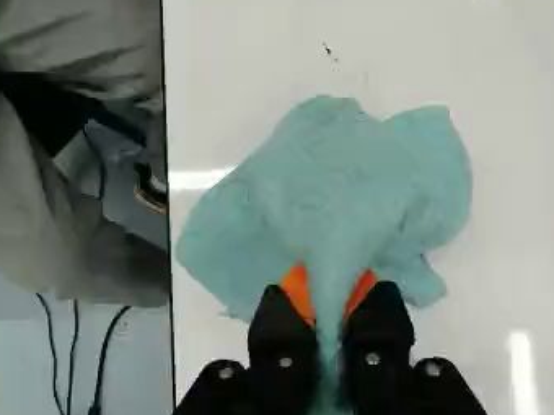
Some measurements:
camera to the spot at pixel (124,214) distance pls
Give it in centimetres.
111.2 cm.
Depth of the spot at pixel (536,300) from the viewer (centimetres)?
26.3 cm.
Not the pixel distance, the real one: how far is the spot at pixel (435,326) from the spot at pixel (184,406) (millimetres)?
209 mm.
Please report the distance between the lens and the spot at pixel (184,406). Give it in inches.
4.6 in.
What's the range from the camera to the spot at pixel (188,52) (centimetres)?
31.2 cm.
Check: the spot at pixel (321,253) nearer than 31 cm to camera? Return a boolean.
True
